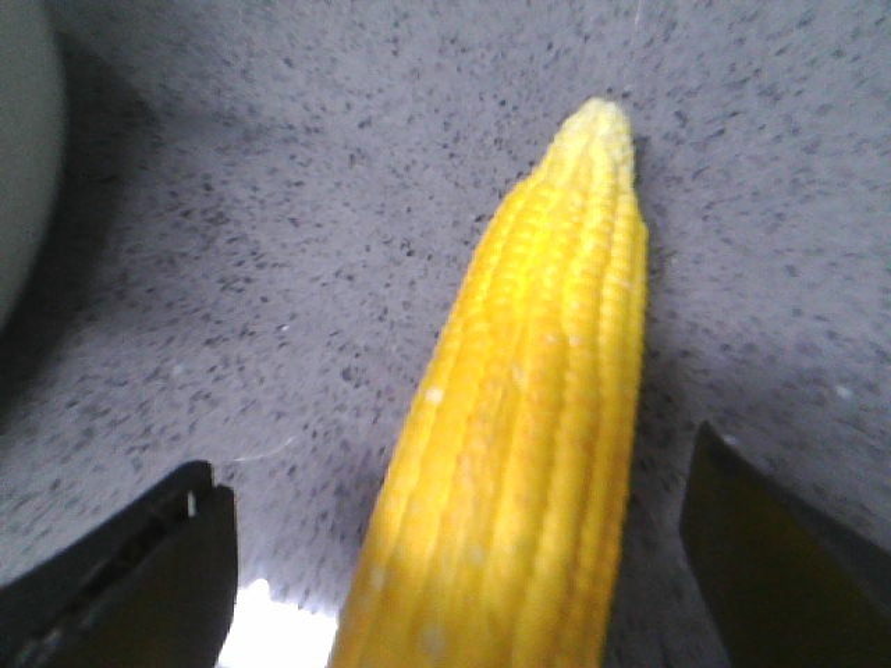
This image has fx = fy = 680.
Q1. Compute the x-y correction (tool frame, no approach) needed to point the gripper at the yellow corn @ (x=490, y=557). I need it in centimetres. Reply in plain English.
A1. 0.6 centimetres right and 1.3 centimetres down, then it's aligned.

